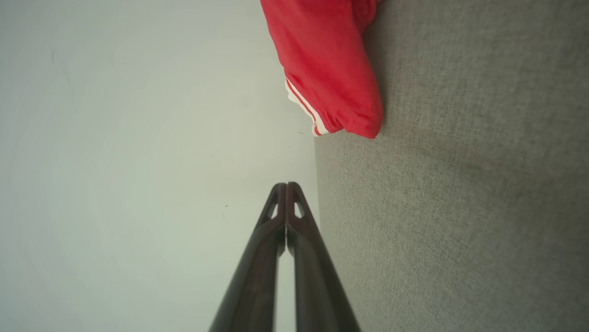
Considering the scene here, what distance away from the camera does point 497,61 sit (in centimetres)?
9.3

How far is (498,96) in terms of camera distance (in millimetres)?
94

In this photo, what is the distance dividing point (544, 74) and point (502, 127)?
0.024m

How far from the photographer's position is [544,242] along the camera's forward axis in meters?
0.080

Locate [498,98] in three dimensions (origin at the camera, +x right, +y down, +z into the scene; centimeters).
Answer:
(8.8, -2.8, 9.4)

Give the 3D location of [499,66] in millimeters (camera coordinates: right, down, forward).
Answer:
(87, -41, 92)

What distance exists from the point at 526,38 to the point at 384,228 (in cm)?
14.5

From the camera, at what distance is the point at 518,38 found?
0.083m

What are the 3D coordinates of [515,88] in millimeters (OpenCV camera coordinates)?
(89, -30, 87)

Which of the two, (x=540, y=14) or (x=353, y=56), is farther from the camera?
(x=353, y=56)

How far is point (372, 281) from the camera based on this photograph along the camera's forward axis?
209 millimetres

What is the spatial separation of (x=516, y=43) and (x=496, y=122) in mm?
32

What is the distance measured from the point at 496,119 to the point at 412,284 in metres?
0.120

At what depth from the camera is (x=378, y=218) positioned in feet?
0.631

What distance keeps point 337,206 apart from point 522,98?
0.205 metres

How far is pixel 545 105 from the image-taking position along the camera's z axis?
78 mm

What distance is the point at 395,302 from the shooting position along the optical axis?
0.176 meters

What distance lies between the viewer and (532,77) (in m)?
0.081
